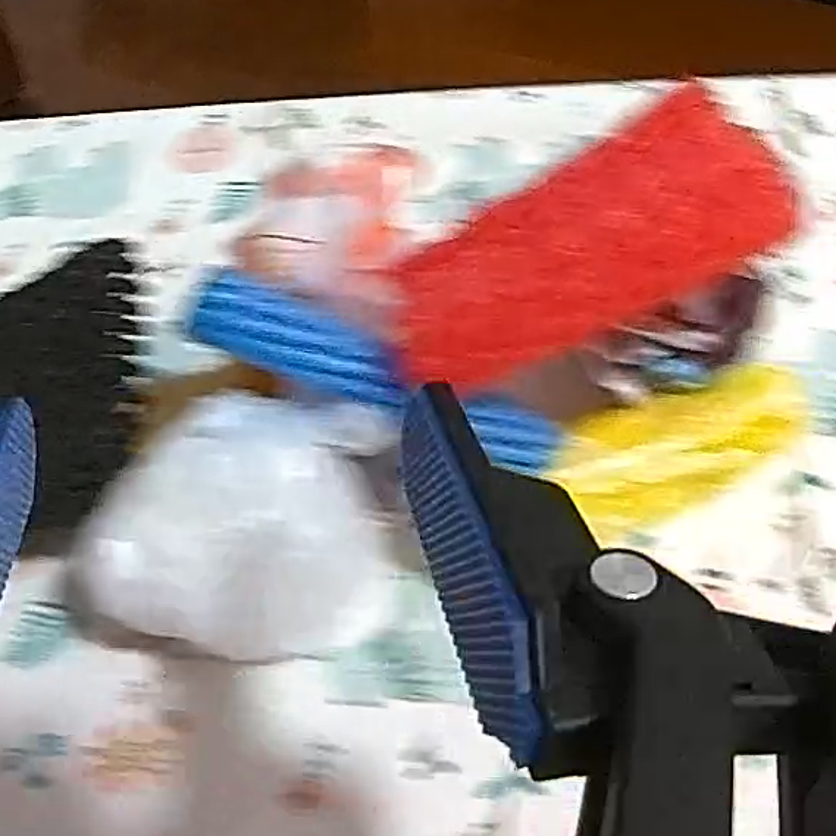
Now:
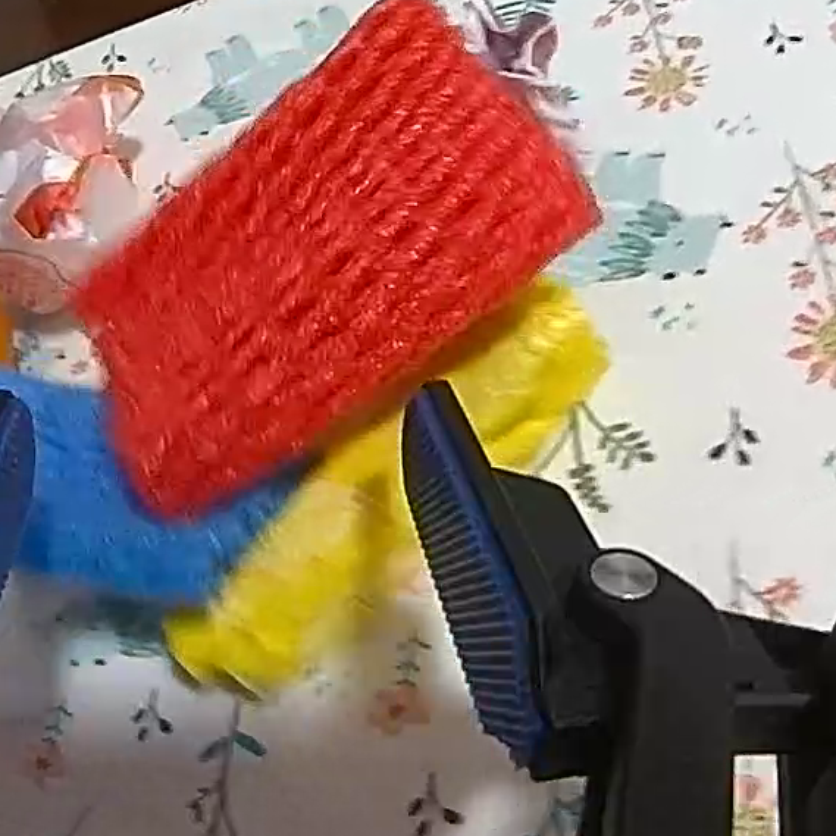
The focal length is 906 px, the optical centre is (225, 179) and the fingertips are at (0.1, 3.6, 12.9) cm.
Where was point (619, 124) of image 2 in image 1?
[833, 307]
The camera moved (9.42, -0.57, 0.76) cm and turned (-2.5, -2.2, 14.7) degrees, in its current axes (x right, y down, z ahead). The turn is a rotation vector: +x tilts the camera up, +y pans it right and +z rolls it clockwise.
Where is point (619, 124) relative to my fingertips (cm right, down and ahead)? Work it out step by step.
In image 1: (833, 307)
Lens distortion: too large to triangulate
Estimated depth ≈ 20.6 cm
Right of the camera ≈ 9.6 cm
Down from the camera ≈ -1.4 cm
From the fingertips = (right, down, depth) - fingertips = (9.6, -1.4, 20.6) - (0.1, 3.6, 12.9) = (9.5, -5.0, 7.7) cm
Would the fingertips close on that exact spot? no
